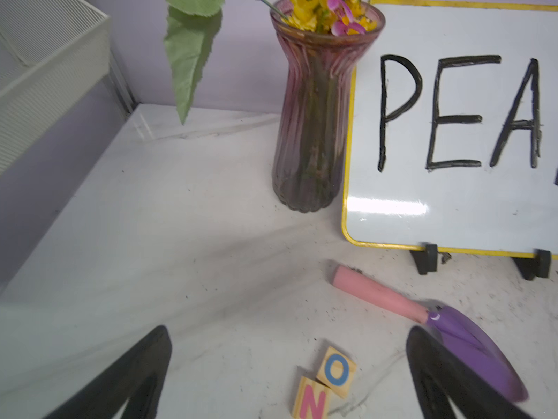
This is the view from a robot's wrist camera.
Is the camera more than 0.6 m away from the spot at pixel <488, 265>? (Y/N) N.
